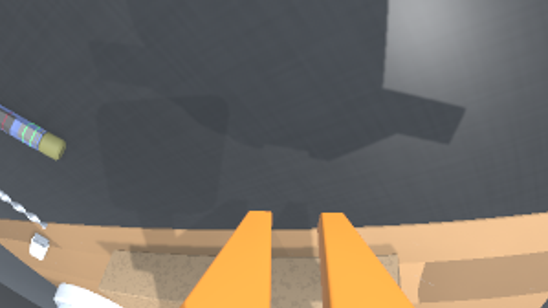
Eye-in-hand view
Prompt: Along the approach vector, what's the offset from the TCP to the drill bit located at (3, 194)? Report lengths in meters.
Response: 0.059

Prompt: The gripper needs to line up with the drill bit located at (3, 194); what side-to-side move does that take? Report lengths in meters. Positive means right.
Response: -0.186

